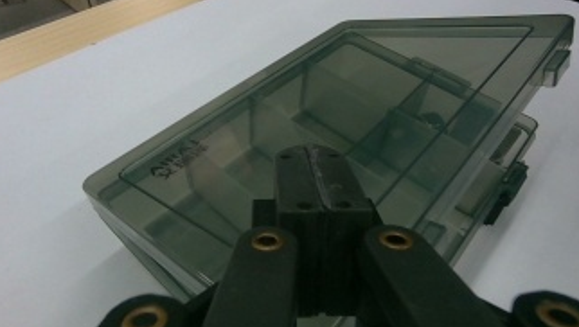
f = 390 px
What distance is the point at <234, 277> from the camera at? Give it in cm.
Estimated at 6.3 centimetres.
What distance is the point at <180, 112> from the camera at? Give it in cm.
Estimated at 26.6 centimetres.
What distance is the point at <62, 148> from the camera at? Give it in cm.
Estimated at 23.8 centimetres.
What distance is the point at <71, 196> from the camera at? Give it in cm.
Estimated at 21.5 centimetres.
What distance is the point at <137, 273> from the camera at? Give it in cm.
Estimated at 18.9 centimetres.
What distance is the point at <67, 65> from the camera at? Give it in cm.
Estimated at 29.2 centimetres.
